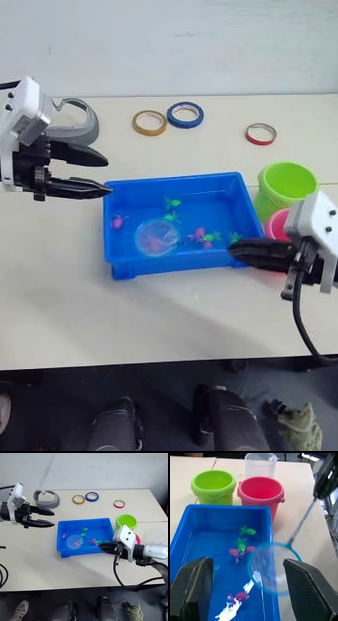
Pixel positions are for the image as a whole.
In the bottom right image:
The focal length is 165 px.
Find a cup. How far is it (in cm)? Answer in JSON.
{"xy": [259, 464], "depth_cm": 50.8}
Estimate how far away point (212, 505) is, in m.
0.38
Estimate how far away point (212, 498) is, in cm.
40.5
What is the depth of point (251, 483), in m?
0.44
